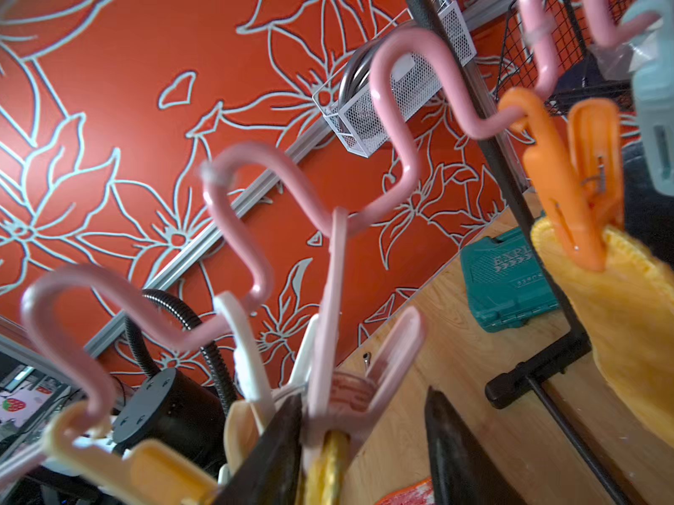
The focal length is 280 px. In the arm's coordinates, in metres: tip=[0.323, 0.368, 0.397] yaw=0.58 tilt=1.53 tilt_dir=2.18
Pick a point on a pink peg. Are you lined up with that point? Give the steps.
Pink peg: at (395, 349)
Spot straight below the gripper: (382, 422)
Error right in the picture ≈ 0.013 m
Error up in the picture ≈ 0.016 m
Picture right, in the arm's axes = (cos(yaw), sin(yaw)) = (cos(0.58), sin(0.58)) = (0.836, 0.548)
Picture up, in the arm's axes = (-sin(yaw), cos(yaw)) = (-0.548, 0.836)
Move = error right × picture right + error up × picture up = 0.013 × (0.836, 0.548) + 0.016 × (-0.548, 0.836) = (0.002, 0.020) m
Goal = tip + move = (0.323, 0.368) + (0.002, 0.020) = (0.325, 0.388) m
Length of the move = √(0.002² + 0.020²) = 0.02010 m
Lined up (within 0.02 m)? 0.02010 ≥ 0.02, so no
